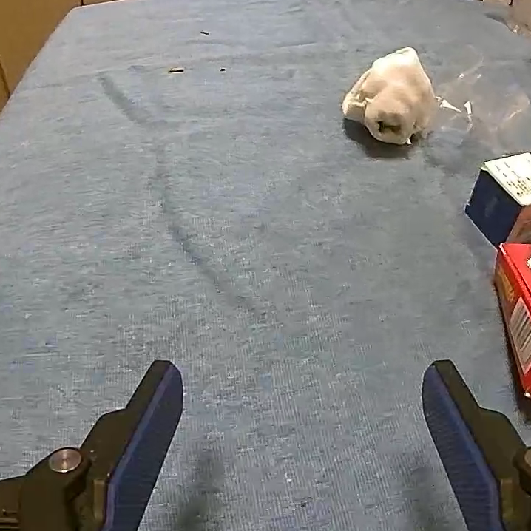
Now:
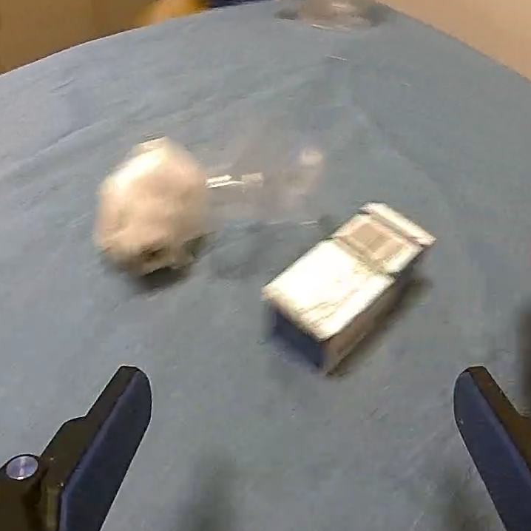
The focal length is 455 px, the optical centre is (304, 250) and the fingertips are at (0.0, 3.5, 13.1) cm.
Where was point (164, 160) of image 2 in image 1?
[414, 62]
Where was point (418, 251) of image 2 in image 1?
out of view
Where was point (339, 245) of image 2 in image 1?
out of view
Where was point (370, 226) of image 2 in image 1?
out of view
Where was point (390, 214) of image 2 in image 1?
out of view
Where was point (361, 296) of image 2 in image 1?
out of view
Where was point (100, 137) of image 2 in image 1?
[329, 52]
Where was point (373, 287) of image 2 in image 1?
out of view
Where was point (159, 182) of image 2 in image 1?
[410, 73]
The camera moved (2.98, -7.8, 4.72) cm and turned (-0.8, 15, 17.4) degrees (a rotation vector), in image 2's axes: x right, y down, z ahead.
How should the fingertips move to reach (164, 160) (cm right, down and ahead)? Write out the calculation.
In image 1: (414, 62)
Lens distortion: too large to triangulate
Depth ≈ 20.5 cm
Right of the camera ≈ -6.6 cm
Down from the camera ≈ -4.2 cm
Offset = (right, down, depth) − fingertips = (-6.6, -4.2, 20.5) − (0.0, 3.5, 13.1) = (-6.6, -7.7, 7.4) cm
Between the fingers? no
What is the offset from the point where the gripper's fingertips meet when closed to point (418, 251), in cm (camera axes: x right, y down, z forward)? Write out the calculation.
In image 1: out of view, so can't triangulate
Depth ≈ 20.1 cm
Right of the camera ≈ 5.2 cm
Down from the camera ≈ 0.1 cm
Offset = (right, down, depth) − fingertips = (5.2, 0.1, 20.1) − (0.0, 3.5, 13.1) = (5.2, -3.4, 7.0) cm
Between the fingers? no
